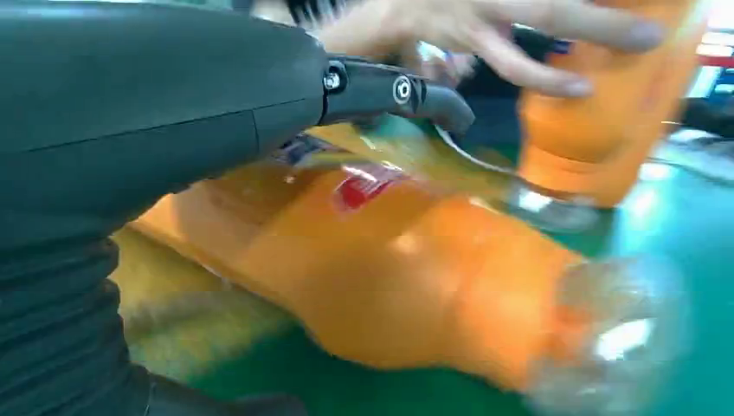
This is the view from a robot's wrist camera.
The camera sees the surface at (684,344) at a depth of 18 cm.
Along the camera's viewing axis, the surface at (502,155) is 42 cm out.
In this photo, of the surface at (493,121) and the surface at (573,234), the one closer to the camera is the surface at (573,234).
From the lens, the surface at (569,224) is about 28 cm away.
